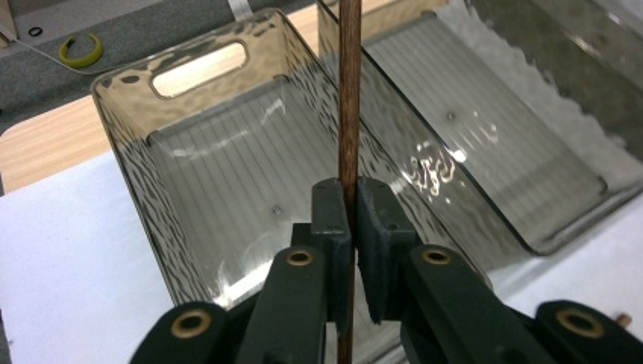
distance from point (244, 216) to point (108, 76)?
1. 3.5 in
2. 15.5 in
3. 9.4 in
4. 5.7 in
4.
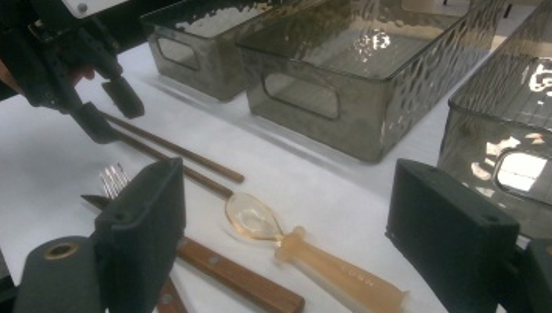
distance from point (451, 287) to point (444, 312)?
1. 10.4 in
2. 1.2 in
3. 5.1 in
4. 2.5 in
3.
